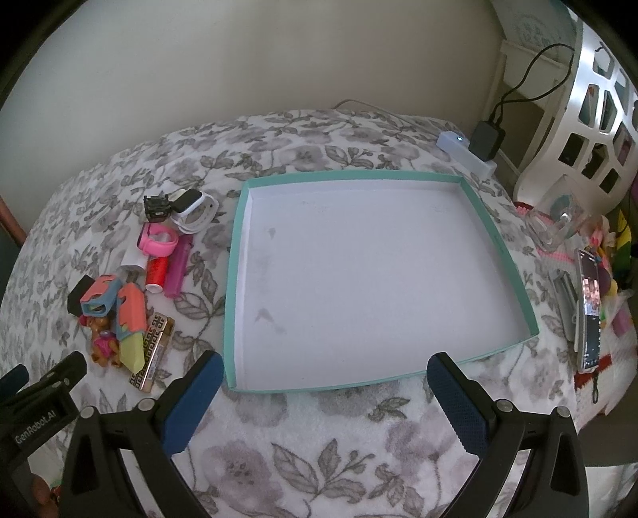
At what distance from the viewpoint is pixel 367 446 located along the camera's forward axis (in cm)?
16.3

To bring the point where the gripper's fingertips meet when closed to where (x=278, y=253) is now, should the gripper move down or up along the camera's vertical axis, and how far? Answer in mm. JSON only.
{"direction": "up", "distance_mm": 65}

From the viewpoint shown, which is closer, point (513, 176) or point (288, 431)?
point (288, 431)

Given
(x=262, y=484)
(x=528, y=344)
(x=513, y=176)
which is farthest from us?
(x=513, y=176)

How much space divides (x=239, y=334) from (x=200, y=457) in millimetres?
123

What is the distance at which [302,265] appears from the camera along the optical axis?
0.790 ft

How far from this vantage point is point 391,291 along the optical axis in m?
0.227

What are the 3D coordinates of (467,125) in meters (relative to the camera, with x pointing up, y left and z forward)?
(0.402, -0.372, 0.459)

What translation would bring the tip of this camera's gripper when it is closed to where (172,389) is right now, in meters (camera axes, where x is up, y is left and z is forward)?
(-0.002, 0.055, -0.059)

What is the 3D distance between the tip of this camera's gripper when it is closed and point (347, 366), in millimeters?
77

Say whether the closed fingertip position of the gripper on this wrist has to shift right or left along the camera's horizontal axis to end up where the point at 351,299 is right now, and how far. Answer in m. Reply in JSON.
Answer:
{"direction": "right", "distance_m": 0.024}

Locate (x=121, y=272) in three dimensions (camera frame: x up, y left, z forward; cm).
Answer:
(1.1, 26.5, 24.4)

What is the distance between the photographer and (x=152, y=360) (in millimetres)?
183

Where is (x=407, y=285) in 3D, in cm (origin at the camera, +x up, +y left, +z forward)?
(-0.5, -8.2, 23.0)

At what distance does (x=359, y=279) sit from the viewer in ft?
0.765

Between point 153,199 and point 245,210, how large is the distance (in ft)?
0.393

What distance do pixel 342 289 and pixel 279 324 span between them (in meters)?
0.066

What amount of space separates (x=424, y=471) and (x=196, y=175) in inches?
18.59

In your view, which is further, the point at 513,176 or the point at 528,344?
the point at 513,176

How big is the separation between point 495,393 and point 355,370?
0.479ft

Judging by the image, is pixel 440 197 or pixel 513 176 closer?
pixel 440 197

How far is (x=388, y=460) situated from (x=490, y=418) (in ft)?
0.469

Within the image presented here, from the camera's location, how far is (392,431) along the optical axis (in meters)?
0.168

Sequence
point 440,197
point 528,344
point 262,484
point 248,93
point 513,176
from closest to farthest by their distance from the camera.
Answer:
point 262,484 < point 528,344 < point 440,197 < point 513,176 < point 248,93

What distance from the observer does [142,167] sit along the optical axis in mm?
365

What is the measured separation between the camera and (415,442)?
16.2cm

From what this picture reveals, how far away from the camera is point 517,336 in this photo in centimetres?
19.8
